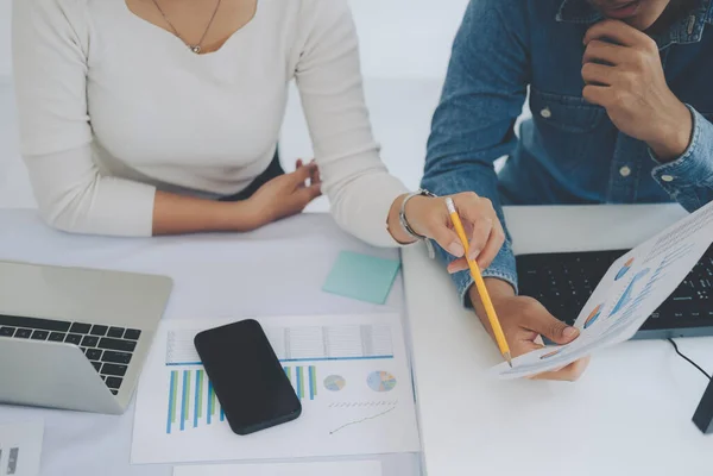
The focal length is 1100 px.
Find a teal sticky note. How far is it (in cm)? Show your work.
Pixel: (361, 277)
Edge pixels: (327, 277), (395, 277)
Size in pixels = 395 - 327 = 68 px
Real size ~ 7.9 cm
Distance = focal length * real size / size in pixels = 1100 * 7.9 / 68 = 127.8 cm
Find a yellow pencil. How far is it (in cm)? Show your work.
Pixel: (480, 283)
Edge pixels: (447, 198), (511, 365)
Size in pixels = sqrt((511 - 447)**2 + (365 - 198)**2) = 179 px
Real size ~ 18.5 cm
Distance = focal length * real size / size in pixels = 1100 * 18.5 / 179 = 113.7 cm
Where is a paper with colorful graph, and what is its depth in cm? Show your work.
Pixel: (319, 376)
Edge pixels: (136, 409), (409, 381)
Size in pixels = sqrt((409 - 136)**2 + (409 - 381)**2) = 274 px
Real size ~ 28.7 cm
Distance = focal length * real size / size in pixels = 1100 * 28.7 / 274 = 115.2 cm
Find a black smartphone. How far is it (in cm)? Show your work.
Pixel: (247, 377)
Edge pixels: (218, 327), (276, 424)
Size in pixels = sqrt((276 - 218)**2 + (424 - 327)**2) = 113 px
Real size ~ 11.8 cm
Distance = focal length * real size / size in pixels = 1100 * 11.8 / 113 = 114.9 cm
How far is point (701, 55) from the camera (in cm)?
129.4
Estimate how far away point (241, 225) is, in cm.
132.3
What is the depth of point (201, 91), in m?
1.312
